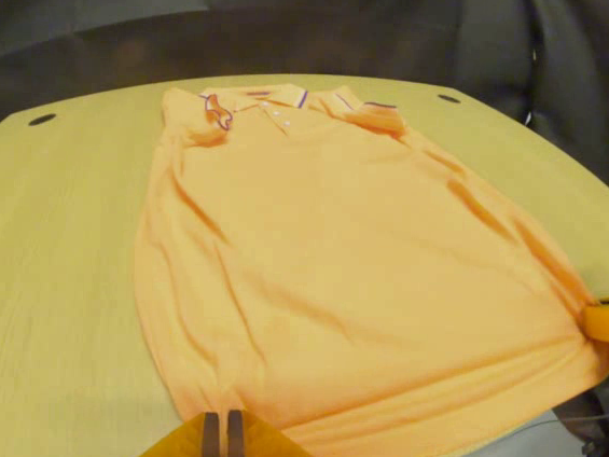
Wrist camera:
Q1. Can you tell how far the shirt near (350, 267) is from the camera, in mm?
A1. It's 232 mm away.

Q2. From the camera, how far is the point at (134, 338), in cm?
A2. The depth is 17 cm.

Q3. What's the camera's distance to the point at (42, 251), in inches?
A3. Depth: 9 in.

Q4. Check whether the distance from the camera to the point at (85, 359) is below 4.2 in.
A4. No

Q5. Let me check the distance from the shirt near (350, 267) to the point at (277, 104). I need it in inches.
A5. approx 15 in

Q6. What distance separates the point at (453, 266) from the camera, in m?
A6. Around 0.24 m.

